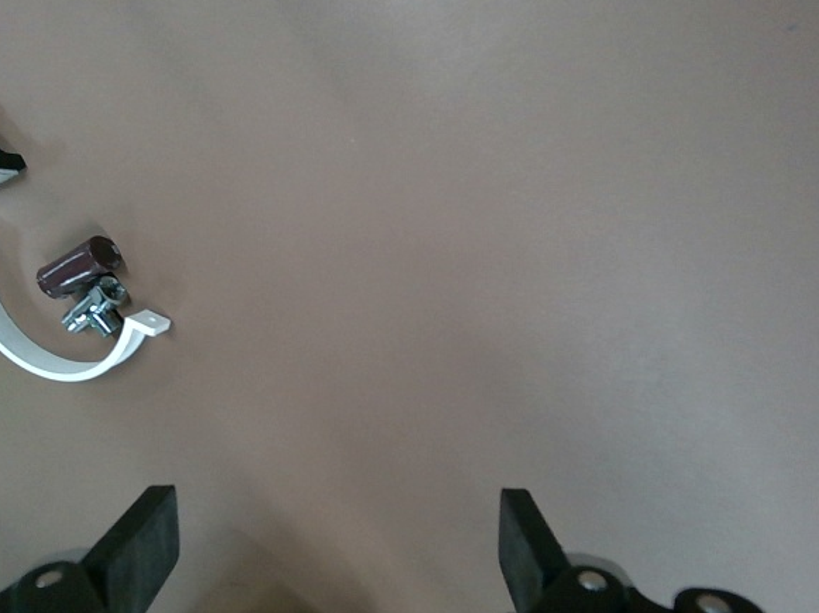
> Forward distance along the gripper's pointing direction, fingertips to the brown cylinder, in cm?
roughly 25.7 cm
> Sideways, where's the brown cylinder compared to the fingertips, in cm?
20.5 cm left
